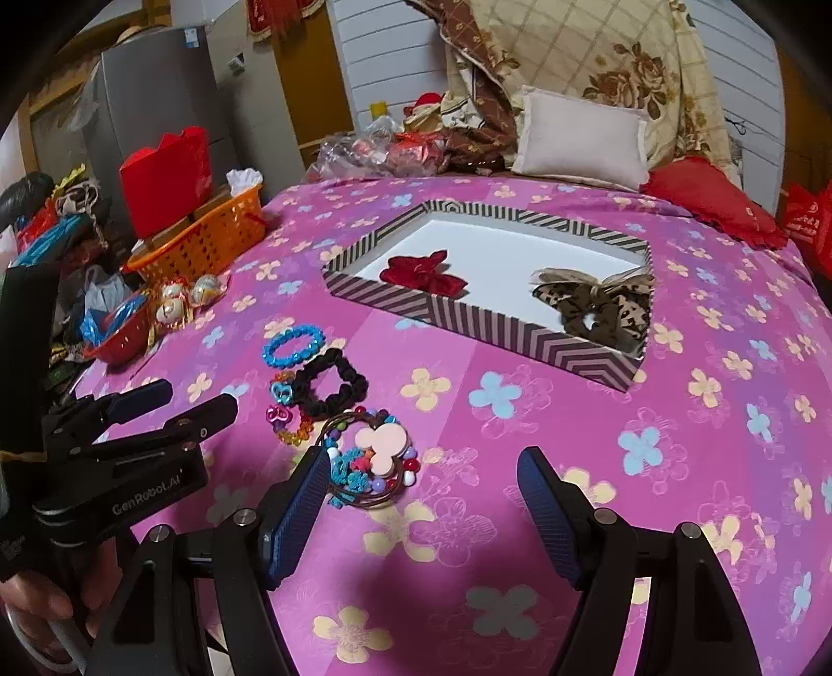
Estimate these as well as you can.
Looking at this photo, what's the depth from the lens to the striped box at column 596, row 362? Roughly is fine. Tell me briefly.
Roughly 0.21m.
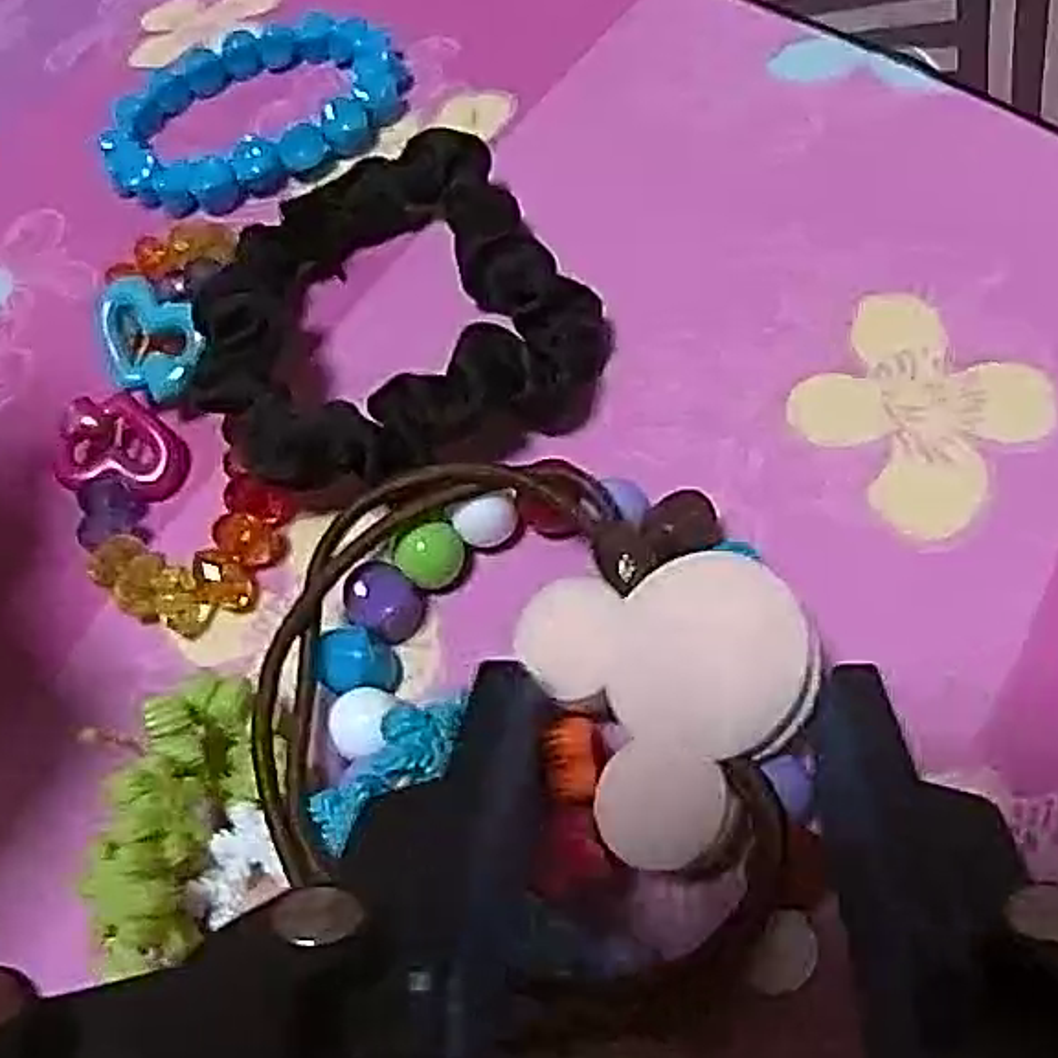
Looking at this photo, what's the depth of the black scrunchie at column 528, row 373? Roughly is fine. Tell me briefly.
Roughly 0.16m.
